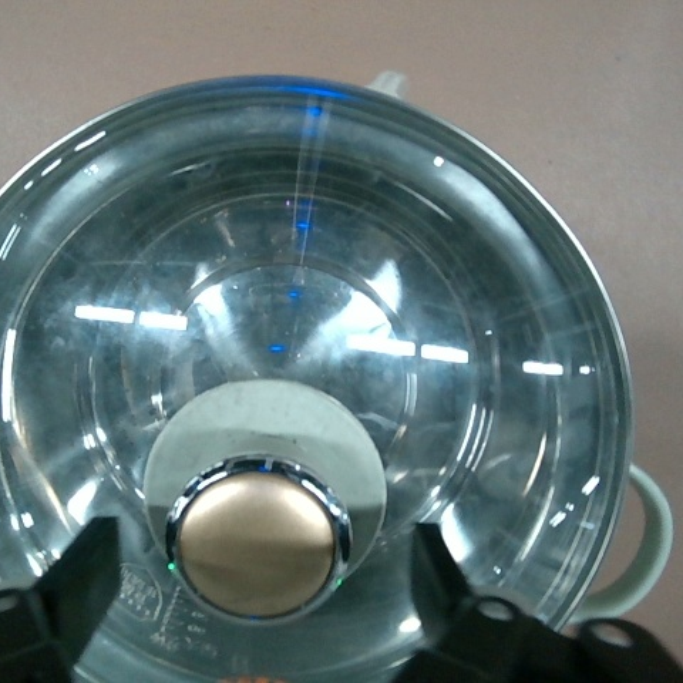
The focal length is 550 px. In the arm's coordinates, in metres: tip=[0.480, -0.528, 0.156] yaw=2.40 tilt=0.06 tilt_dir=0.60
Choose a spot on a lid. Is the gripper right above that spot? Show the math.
Lid: pixel (430, 335)
Where the gripper would land: (265, 556)
Error right in the image ≈ 0.057 m
Error up in the image ≈ 0.060 m
Image right, in the arm's axes = (cos(yaw), sin(yaw)) = (cos(2.40), sin(2.40)) = (-0.737, 0.675)
Image up, in the arm's axes = (-sin(yaw), cos(yaw)) = (-0.675, -0.737)
Move = error right * image right + error up * image up = 0.057 * (-0.737, 0.675) + 0.060 * (-0.675, -0.737) = (-0.083, -0.006) m
New position = tip + move = (0.480, -0.528) + (-0.083, -0.006) = (0.397, -0.534) m
Length of the move = sqrt((-0.083)^2 + (-0.006)^2) = 0.083 m
Lined up (within 0.02 m)? 0.083 >= 0.02, so no
